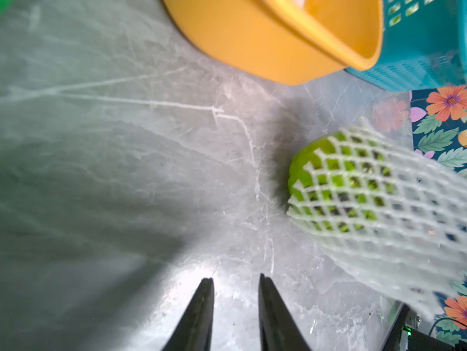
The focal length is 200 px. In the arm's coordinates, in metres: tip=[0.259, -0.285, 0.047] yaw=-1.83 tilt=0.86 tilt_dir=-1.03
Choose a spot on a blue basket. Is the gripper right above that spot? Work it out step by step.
Blue basket: pixel (428, 57)
Going straight down, the gripper lands at: (204, 268)
Error right in the picture ~ 0.199 m
Error up in the picture ~ 0.169 m
Picture right, in the arm's axes = (cos(yaw), sin(yaw)) = (cos(-1.83), sin(-1.83)) = (-0.256, -0.967)
Picture up, in the arm's axes = (-sin(yaw), cos(yaw)) = (0.967, -0.256)
Move = error right * picture right + error up * picture up = 0.199 * (-0.256, -0.967) + 0.169 * (0.967, -0.256) = (0.112, -0.236) m
Target = tip + move = (0.259, -0.285) + (0.112, -0.236) = (0.371, -0.521) m
Length of the move = sqrt(0.112**2 + (-0.236)**2) = 0.261 m
Lined up (within 0.02 m)? 0.261 >= 0.02, so no
